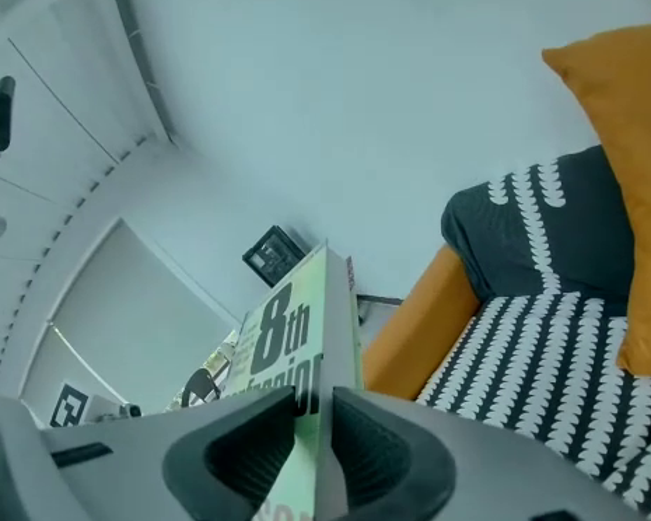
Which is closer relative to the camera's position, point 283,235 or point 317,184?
point 317,184

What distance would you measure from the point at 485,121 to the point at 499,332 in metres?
0.518

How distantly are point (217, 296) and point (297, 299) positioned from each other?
87.14 inches

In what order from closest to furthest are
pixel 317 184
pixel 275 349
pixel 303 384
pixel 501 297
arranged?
pixel 303 384 < pixel 275 349 < pixel 501 297 < pixel 317 184

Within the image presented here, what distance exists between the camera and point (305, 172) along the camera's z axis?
1.088 metres

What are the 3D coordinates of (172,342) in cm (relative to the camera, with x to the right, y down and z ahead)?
(-166.8, 85.3, 187.7)

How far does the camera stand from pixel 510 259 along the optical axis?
1.526 feet

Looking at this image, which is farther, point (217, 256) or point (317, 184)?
point (217, 256)

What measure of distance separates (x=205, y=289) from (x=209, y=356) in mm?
751

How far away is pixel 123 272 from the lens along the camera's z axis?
180.5cm

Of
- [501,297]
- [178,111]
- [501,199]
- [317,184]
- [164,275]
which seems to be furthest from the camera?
[164,275]

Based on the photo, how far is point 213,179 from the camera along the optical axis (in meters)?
2.123

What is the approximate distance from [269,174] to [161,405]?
2716 mm

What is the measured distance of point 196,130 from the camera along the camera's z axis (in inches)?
62.06

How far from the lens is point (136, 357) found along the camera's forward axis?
1717 mm

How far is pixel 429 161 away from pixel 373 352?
0.582 metres

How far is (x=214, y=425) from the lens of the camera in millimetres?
56

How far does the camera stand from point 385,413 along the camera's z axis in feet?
0.233

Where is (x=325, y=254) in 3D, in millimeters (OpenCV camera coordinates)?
(0, -5, 157)

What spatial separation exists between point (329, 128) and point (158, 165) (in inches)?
92.25

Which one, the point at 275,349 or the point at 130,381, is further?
the point at 130,381

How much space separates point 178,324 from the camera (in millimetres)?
1922

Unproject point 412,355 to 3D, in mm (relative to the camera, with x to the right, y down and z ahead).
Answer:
(227, 240, 490)
